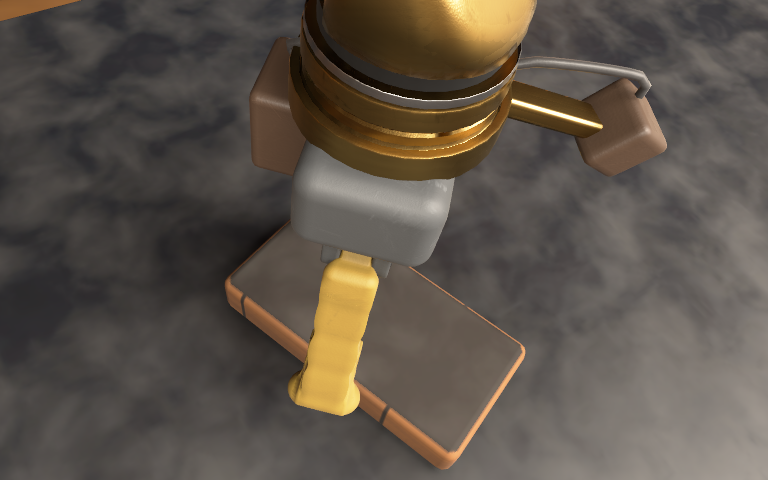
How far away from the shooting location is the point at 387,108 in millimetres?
159

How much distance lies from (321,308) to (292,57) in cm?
8.9

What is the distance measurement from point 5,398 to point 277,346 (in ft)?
0.470

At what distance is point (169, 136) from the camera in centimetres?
43.1

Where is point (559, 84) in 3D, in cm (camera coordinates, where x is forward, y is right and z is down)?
(50.8, 14.6, -12.9)

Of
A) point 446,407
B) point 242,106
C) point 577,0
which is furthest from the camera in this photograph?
point 577,0

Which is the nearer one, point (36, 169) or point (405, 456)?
point (405, 456)

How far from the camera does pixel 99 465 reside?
0.310 meters

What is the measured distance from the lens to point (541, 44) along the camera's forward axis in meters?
0.534

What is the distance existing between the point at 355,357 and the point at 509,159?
0.868 ft

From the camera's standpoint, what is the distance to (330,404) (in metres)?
0.259

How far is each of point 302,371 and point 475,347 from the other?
11.4 cm

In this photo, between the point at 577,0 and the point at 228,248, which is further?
the point at 577,0

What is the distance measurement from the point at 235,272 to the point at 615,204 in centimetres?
27.4

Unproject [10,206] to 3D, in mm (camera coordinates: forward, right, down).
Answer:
(385, -236, -21)

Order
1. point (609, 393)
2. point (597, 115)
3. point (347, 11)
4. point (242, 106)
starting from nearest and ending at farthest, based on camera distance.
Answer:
point (347, 11) → point (597, 115) → point (609, 393) → point (242, 106)

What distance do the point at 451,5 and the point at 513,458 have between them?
0.273 m

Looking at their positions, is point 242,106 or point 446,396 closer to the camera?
point 446,396

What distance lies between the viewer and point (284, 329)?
0.332 metres

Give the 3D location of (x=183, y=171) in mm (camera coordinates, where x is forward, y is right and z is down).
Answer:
(415, -137, -47)

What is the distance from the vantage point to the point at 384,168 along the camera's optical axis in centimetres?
17.4

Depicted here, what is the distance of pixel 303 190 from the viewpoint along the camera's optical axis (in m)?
0.177

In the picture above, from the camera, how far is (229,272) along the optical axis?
1.239ft
